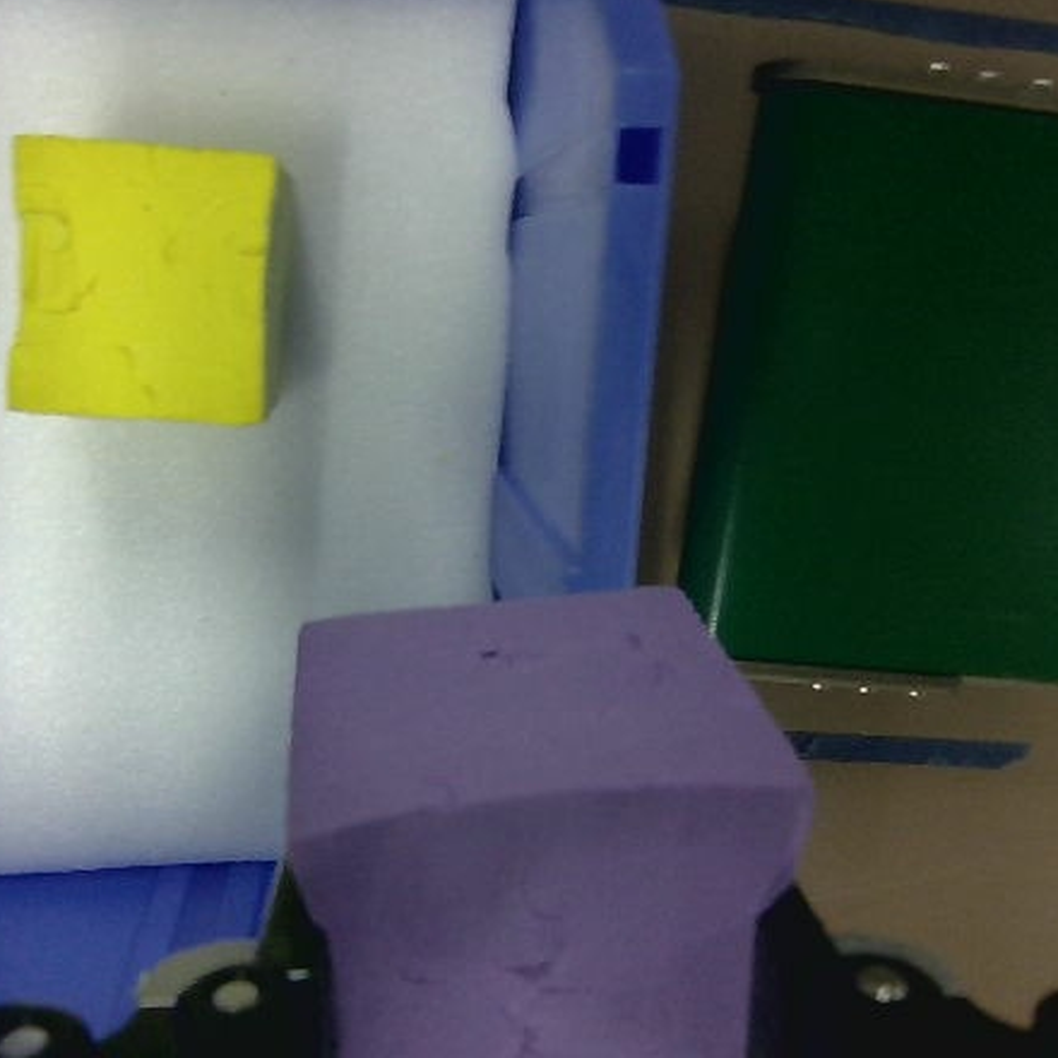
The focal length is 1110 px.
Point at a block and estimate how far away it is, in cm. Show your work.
Pixel: (152, 263)
Edge pixels: (138, 416), (152, 145)
Size in pixels = √((152 − 138)² + (416 − 145)²) = 271 px
Actual size ≈ 6.1 cm
Distance from the camera = focal length × actual size ÷ size in pixels = 1110 × 6.1 ÷ 271 = 25.0 cm
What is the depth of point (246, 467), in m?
0.31
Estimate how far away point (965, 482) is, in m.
0.29
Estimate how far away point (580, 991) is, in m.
0.12
